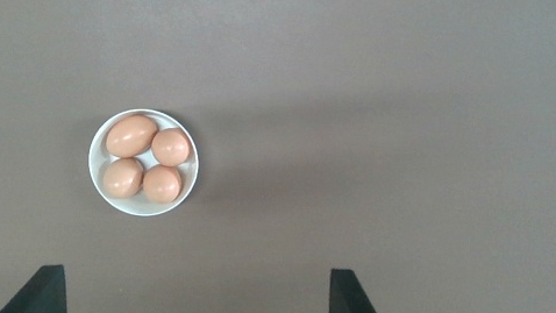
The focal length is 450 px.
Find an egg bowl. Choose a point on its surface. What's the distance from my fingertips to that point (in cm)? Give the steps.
Where the fingertips would meet: pixel (202, 278), depth ≈ 16.4 cm
Egg bowl: pixel (137, 205), depth ≈ 50.3 cm
Forward = object depth − fingertip depth = 50.3 − 16.4 = 33.9 cm
Right of the fingertips ≈ -9.4 cm
Down from the fingertips ≈ 4.2 cm
Distance = √(forward² + right² + down²) = √(33.9² + (-9.4)² + 4.2²) = 35.4 cm
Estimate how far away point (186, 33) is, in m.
0.515
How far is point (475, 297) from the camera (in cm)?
54.9
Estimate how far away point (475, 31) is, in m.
0.512
